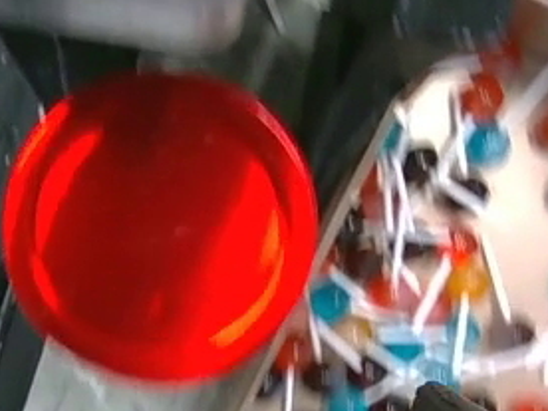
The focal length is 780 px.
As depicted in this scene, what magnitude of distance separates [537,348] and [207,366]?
0.162 meters

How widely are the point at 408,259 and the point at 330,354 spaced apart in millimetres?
42

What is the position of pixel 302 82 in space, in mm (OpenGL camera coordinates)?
(9, 41, -276)

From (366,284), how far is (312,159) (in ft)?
0.231

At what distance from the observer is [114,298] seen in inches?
6.06

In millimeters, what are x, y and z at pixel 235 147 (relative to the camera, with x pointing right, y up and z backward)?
(-8, 11, -158)

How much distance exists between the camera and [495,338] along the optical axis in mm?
274

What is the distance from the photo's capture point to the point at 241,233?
0.157 meters

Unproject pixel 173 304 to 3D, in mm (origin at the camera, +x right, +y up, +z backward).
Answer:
(-20, -20, -155)

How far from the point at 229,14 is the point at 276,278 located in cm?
6.9

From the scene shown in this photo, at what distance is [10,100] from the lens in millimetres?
271

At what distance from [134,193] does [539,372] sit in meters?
0.182

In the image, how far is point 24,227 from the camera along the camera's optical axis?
0.153 metres

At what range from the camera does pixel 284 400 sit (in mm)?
274

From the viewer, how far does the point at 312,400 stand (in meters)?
0.273

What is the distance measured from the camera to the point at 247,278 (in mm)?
156

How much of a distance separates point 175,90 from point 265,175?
2.4 centimetres

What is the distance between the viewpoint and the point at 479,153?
27.4 cm
